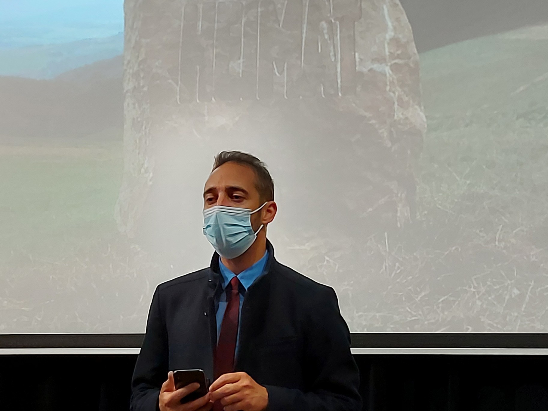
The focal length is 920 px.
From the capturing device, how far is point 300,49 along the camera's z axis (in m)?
3.68

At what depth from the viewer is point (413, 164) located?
11.5 feet

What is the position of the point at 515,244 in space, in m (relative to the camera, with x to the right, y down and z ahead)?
(0.89, 0.14, 3.38)

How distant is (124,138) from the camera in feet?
12.5

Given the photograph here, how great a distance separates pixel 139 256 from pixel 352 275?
0.86 m

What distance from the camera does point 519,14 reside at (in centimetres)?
351

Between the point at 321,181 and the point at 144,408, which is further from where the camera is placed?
the point at 321,181

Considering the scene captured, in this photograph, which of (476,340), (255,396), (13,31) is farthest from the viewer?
(13,31)

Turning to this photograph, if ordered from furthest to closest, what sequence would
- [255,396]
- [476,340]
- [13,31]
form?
[13,31]
[476,340]
[255,396]

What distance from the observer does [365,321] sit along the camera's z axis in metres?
3.46

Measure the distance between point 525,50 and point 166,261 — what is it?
1.61m

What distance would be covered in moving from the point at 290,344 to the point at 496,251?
154cm

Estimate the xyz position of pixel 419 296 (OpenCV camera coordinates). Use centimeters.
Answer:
(54, 34, 343)

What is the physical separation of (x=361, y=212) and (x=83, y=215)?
1.15 meters

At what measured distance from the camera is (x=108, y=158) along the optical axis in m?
3.80

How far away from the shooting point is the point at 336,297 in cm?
223

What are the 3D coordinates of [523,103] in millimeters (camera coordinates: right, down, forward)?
(937, -384, 3452)

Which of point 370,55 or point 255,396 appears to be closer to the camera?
point 255,396

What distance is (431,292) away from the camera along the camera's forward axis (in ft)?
11.2

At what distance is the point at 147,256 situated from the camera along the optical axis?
12.1ft

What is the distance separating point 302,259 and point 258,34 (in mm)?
927

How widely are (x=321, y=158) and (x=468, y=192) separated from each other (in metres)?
0.58

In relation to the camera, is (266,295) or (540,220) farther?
(540,220)
